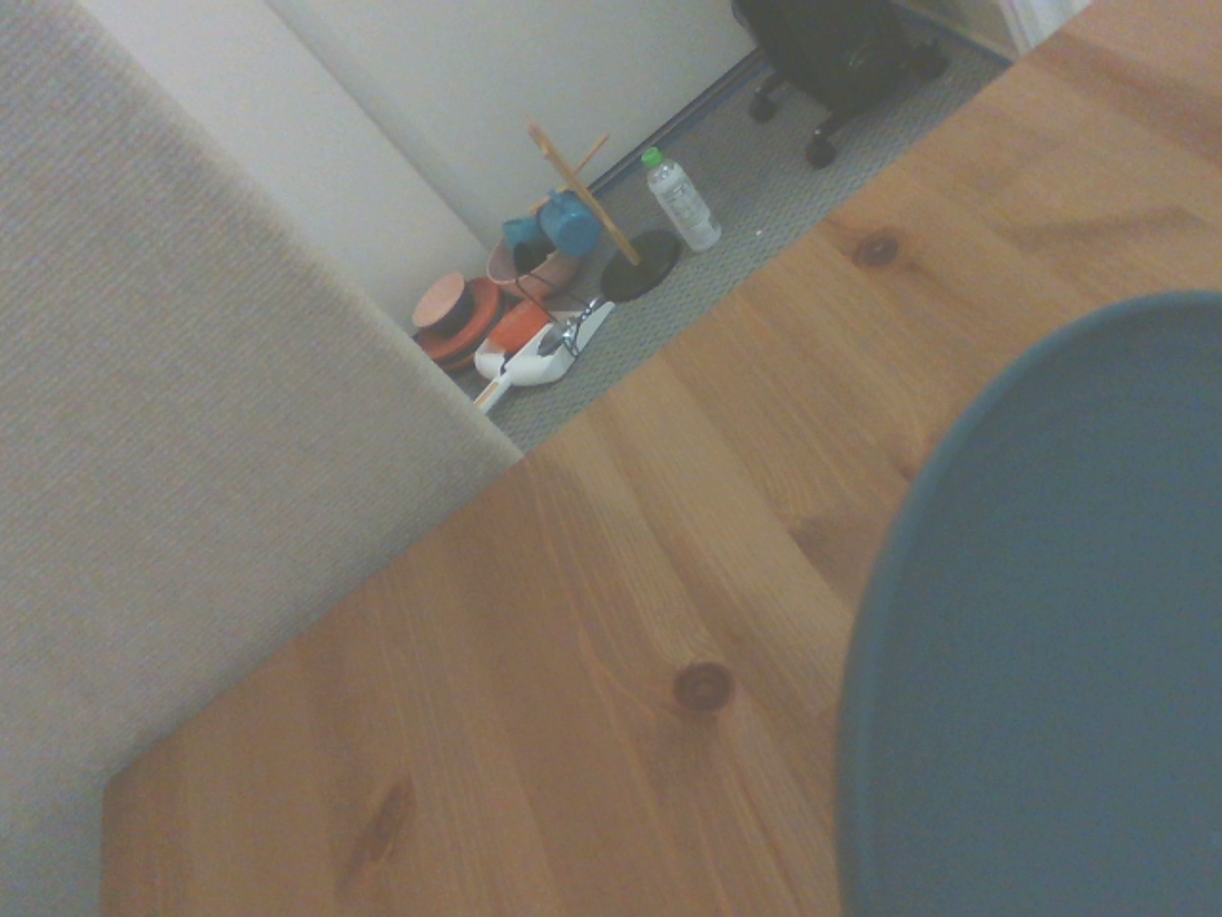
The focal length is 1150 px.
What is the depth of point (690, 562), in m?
0.476
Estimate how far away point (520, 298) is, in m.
2.512
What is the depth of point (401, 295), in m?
2.615
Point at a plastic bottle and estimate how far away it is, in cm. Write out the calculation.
Location: (682, 203)
Edges: (647, 151), (711, 247)
Size in the image = √((711 − 647)² + (247 − 151)²) = 115 px
Real size ≈ 22.1 cm
Depth = focal length × real size ÷ size in the image = 1150 × 22.1 ÷ 115 = 221.0 cm
